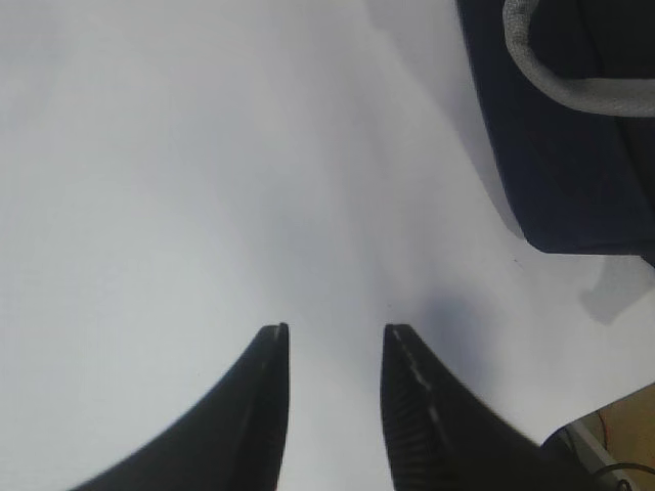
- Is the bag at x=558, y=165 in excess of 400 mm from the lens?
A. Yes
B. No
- B
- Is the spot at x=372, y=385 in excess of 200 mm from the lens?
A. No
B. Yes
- B
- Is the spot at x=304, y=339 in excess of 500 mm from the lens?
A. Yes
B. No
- B
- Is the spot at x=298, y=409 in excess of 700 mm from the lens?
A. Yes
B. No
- B
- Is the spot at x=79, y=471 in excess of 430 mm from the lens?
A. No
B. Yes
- A
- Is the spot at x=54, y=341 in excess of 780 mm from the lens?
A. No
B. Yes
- A
